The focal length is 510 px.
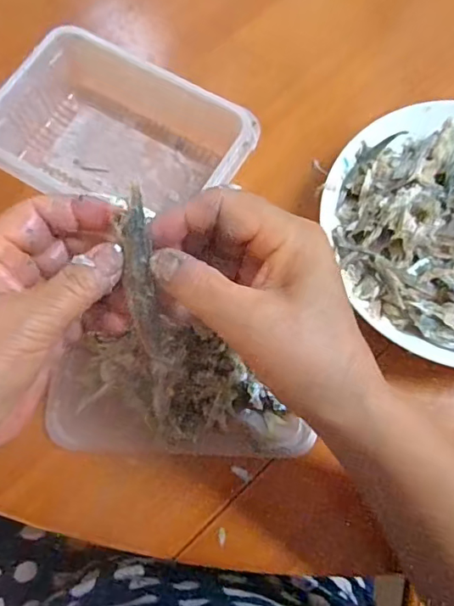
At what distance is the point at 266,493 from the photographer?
336 millimetres

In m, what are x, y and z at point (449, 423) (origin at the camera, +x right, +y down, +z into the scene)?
(0.151, 0.084, 0.345)

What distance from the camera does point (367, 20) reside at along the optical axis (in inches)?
18.93

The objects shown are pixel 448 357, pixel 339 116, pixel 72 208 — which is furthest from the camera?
pixel 339 116

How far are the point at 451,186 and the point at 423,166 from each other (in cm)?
2.6

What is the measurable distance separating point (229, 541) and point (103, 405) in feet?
0.407

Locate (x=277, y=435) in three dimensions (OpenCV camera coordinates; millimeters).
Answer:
(34, 91, 342)

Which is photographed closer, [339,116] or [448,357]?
[448,357]

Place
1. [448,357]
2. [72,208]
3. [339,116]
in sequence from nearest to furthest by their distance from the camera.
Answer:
[72,208] < [448,357] < [339,116]

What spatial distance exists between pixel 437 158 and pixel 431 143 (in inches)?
0.49

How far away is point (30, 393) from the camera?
242mm

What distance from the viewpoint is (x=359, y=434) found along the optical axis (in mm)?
234

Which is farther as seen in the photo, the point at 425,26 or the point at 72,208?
the point at 425,26

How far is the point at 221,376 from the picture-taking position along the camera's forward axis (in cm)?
32.5

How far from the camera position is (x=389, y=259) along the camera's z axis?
1.187 ft

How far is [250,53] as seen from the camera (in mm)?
458

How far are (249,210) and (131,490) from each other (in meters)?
0.209

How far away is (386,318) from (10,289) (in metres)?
0.239

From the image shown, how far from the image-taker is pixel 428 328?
34.4cm

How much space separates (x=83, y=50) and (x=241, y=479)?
0.355 metres

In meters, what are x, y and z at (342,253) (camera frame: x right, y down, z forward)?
(0.080, -0.033, 0.361)

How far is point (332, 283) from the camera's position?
0.752ft
